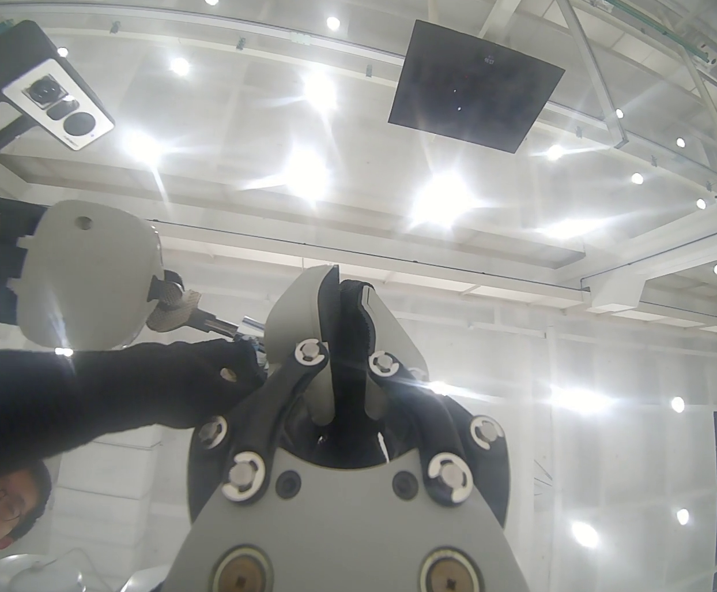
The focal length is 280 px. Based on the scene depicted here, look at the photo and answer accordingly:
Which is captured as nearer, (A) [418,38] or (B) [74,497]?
(A) [418,38]

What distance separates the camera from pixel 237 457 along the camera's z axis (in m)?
0.06

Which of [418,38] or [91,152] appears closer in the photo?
[418,38]

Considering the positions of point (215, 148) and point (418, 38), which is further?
point (215, 148)

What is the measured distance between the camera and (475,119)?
3.42 meters

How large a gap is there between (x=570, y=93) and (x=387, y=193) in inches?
129.07

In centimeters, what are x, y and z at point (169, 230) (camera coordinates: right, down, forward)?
(-342.8, -118.3, 477.2)

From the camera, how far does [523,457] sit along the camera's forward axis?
414.0cm

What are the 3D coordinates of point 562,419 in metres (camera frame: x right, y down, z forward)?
(3.293, 2.000, 4.375)

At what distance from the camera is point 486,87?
312.4cm

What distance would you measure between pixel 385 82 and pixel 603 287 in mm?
4931

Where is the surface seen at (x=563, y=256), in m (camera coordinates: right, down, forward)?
(3.983, -0.764, 5.309)

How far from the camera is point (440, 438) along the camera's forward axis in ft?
0.23

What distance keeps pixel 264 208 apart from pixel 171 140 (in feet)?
5.94

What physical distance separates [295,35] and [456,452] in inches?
211.86

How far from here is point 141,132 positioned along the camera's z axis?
4.16 m

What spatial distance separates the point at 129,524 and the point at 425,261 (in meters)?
6.46

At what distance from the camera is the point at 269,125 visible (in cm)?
434.0

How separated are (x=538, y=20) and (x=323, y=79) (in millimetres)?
3297

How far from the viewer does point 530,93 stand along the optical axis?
3.11 meters

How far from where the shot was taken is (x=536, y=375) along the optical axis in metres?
4.60
